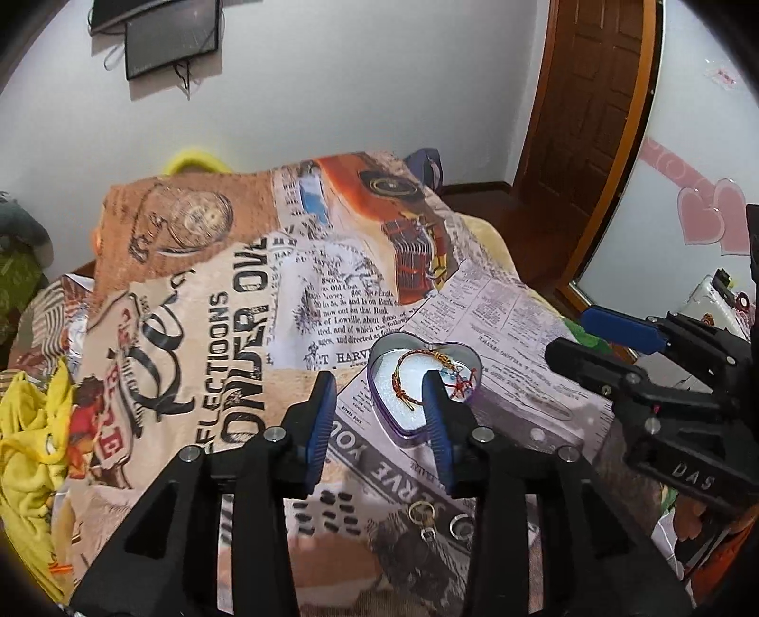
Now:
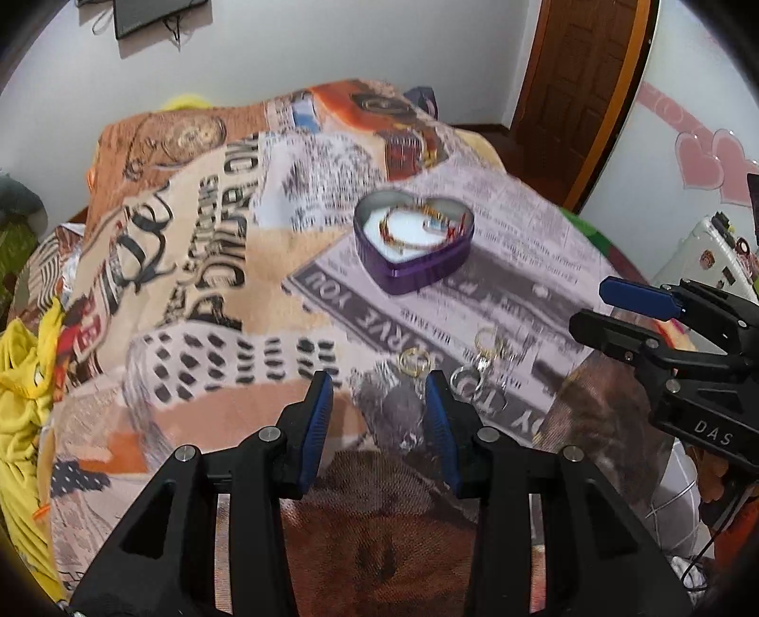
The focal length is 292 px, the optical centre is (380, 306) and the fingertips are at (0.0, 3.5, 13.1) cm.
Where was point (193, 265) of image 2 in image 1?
[212, 401]
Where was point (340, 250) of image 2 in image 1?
[354, 394]
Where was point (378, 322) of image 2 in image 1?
[390, 474]
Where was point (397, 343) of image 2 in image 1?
[406, 495]
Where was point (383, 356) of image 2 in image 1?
[394, 506]
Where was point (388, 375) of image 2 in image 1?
[398, 523]
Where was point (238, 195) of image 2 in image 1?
[250, 320]
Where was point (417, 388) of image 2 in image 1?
[423, 534]
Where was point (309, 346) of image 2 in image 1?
[331, 498]
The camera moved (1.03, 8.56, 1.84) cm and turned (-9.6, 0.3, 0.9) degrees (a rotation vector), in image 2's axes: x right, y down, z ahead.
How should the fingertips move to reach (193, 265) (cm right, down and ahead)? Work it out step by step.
Match in image 1: (212, 401)
Lens distortion: too large to triangulate
Estimated depth ≈ 21.3 cm
Right of the camera ≈ -16.2 cm
Down from the camera ≈ -3.5 cm
From the fingertips = (right, down, depth) - fingertips = (-16.2, -3.5, 21.3) - (0.0, 3.5, 13.1) = (-16.2, -7.0, 8.2) cm
Would the fingertips close on that exact spot? no
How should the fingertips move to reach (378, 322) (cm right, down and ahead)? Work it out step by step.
Match in image 1: (390, 474)
Lens distortion: too large to triangulate
Estimated depth ≈ 20.2 cm
Right of the camera = (x - centre x) × depth / focal length = (378 - 380) × 20.2 / 292 = -0.1 cm
Down from the camera = (y - centre y) × depth / focal length = (322 - 306) × 20.2 / 292 = 1.1 cm
From the fingertips = (right, down, depth) - fingertips = (-0.1, 1.1, 20.2) - (0.0, 3.5, 13.1) = (-0.1, -2.4, 7.1) cm
Would the fingertips close on that exact spot? no
